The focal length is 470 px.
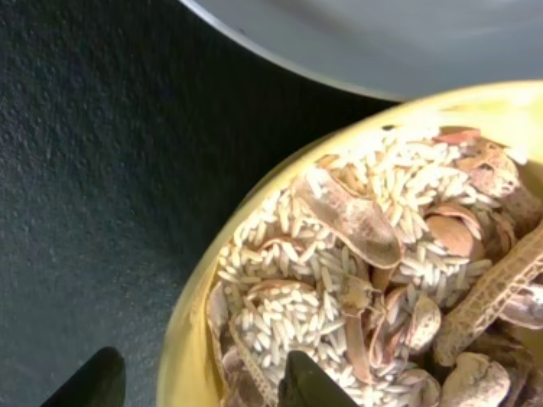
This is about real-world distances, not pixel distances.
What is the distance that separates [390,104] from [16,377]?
0.132 m

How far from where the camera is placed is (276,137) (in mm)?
124

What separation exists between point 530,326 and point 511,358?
0.010m

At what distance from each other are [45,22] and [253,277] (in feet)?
0.267

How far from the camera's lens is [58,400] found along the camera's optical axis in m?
0.066

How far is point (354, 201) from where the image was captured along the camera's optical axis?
0.394 feet

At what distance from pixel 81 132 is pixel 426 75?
84 millimetres

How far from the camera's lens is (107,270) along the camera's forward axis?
126 mm

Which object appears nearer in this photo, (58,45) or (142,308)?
(58,45)

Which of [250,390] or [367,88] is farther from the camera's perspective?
[250,390]

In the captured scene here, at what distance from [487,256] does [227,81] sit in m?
0.082

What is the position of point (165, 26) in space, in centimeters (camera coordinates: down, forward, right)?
(-4.3, 11.1, -2.6)

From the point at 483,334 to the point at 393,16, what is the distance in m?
0.088

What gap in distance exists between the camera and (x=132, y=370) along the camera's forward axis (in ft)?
0.449

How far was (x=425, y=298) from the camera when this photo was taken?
13.0 cm

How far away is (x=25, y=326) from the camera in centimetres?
12.7

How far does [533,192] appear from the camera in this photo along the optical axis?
0.131 meters

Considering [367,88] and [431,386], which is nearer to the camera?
[367,88]

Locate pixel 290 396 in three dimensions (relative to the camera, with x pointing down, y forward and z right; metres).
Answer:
(0.035, 0.087, 0.003)

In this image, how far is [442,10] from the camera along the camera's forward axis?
119mm

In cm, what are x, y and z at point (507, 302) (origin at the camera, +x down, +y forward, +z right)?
(2.6, 13.3, 6.1)
